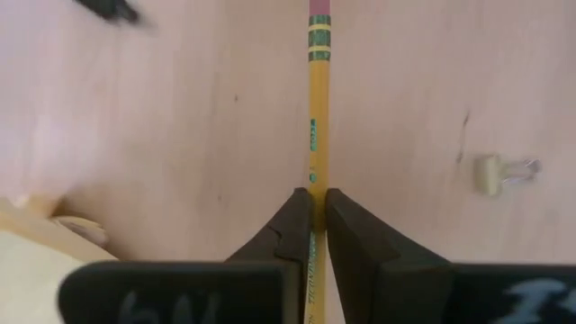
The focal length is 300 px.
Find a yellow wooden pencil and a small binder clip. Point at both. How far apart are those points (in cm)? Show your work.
Yellow wooden pencil: pixel (316, 108), depth ≈ 10.2 cm
Small binder clip: pixel (504, 171), depth ≈ 12.4 cm
Offset across the image ≈ 8.5 cm
Depth offset = 12.4 - 10.2 = 2.2 cm
Straight-line distance = √(offset across the image² + depth offset²) = √(8.5² + 2.2²) = 8.8 cm
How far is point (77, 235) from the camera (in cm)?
13.4
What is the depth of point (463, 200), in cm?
12.7
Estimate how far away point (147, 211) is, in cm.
14.2
